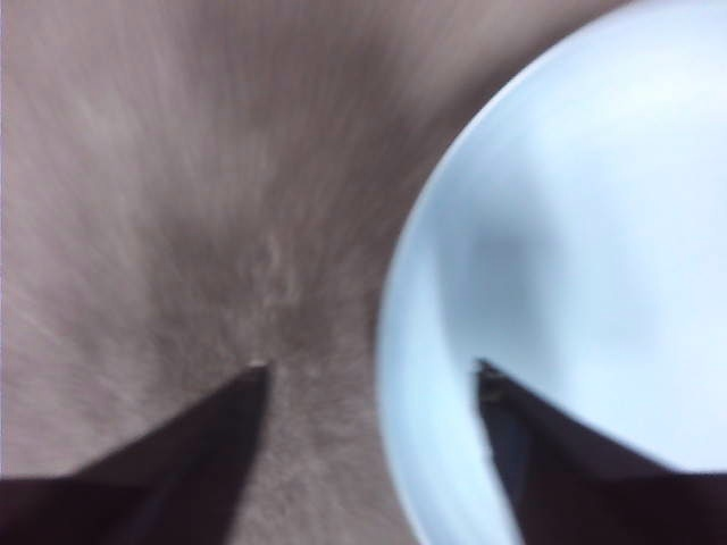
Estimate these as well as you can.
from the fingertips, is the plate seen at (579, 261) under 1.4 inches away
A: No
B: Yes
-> A
